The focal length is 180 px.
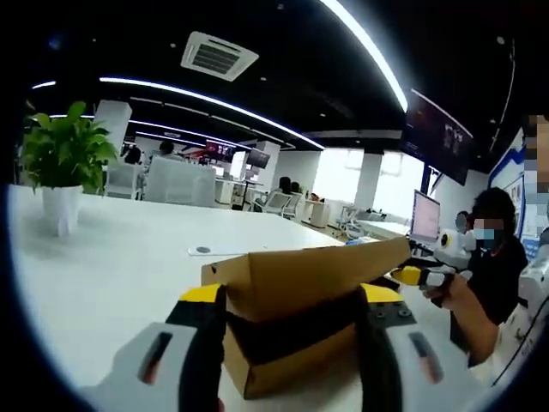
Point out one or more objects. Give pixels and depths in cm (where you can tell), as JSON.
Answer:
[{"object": "small round disc", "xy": [202, 251], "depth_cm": 44.0}, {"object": "white table", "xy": [111, 275]}, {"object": "potted plant", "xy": [62, 163]}, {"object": "masked person", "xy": [493, 257]}, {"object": "brown cardboard shoe box", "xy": [292, 366]}]

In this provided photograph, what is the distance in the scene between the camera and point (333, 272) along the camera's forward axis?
10.9 cm

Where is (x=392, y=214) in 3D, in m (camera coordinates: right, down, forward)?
(2.897, 0.163, 4.395)

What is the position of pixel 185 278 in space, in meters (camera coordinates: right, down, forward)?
(-0.202, 0.139, 0.298)

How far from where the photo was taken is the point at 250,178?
3960mm

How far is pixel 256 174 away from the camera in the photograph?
13.403 ft

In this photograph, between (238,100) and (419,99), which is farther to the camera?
(238,100)

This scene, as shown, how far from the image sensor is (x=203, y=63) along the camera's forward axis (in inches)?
67.34

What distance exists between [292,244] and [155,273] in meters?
0.505

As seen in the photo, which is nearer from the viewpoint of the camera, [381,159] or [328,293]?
[328,293]

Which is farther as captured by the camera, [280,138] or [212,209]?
[280,138]

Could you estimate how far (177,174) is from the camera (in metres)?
0.922

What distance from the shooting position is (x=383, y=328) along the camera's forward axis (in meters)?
0.061

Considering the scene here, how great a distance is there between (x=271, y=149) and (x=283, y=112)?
1.953 meters

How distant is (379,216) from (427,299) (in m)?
3.816

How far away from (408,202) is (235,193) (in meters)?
4.841

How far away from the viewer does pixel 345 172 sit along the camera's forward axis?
552.9cm

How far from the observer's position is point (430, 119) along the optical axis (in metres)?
0.636
